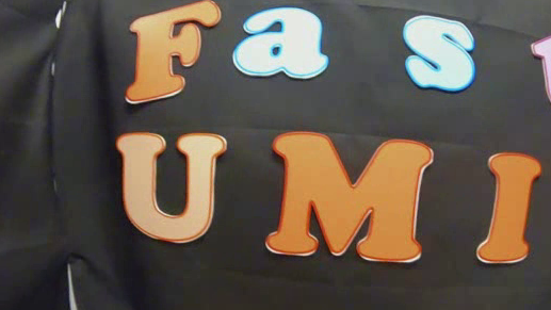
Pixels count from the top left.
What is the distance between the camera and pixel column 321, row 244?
Approx. 29.9 in.
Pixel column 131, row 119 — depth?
Approx. 35.0 in.
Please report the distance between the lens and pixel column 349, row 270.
Approx. 29.2 in.
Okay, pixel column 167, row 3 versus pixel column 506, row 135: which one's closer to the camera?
Pixel column 506, row 135.
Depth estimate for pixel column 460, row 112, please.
Approx. 29.1 in.
